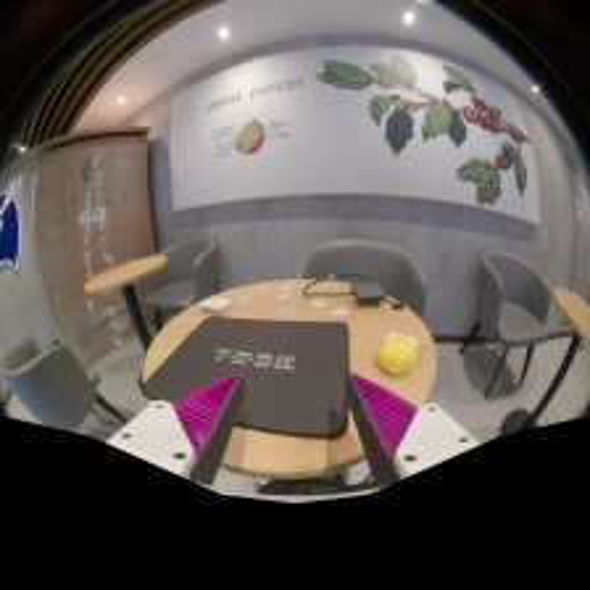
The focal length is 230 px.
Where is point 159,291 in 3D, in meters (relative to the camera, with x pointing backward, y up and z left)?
(-1.671, 0.026, 1.124)

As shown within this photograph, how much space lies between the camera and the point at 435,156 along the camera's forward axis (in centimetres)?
100.6

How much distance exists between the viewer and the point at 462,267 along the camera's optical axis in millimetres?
1288

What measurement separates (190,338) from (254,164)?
53.98 inches

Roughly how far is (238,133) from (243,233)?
0.77m

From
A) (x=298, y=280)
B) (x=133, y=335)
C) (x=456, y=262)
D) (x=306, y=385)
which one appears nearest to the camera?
(x=306, y=385)

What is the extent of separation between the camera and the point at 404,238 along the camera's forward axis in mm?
1350

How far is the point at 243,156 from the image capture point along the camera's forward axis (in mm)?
1368

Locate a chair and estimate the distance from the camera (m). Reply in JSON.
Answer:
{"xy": [185, 267], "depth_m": 1.856}

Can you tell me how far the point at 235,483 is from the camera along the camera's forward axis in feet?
2.45

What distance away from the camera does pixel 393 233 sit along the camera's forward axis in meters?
1.36

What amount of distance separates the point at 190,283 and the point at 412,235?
1718 millimetres

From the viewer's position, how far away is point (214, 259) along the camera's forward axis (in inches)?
65.72

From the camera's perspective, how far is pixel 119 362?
4.774 ft

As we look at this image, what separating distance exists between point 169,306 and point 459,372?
2078 millimetres

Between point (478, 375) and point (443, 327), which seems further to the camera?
point (443, 327)

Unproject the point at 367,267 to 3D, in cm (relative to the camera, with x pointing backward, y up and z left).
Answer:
(-125.6, 15.2, -40.7)
